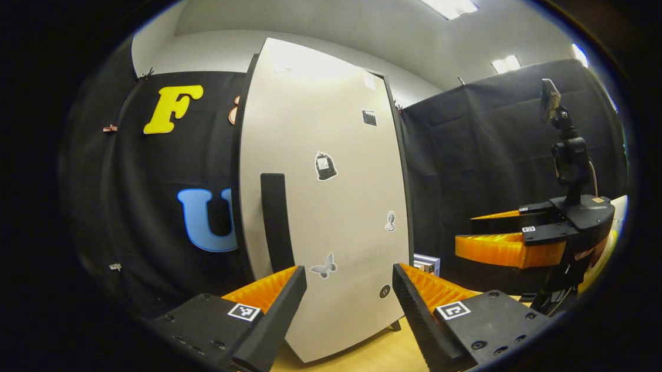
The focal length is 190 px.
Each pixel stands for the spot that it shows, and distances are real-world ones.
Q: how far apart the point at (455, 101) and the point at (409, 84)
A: 27.1 inches
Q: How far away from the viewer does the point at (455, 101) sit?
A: 39.4 inches
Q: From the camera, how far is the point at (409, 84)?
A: 59.0 inches
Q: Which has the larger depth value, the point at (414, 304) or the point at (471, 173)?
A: the point at (471, 173)
